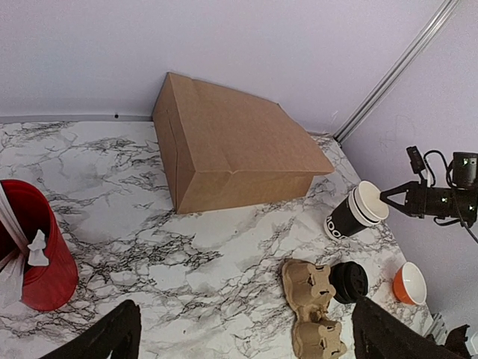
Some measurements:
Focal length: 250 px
Does the red cup located at column 48, row 286 lie closer than 10 cm to the tips of the claw? True or false?
false
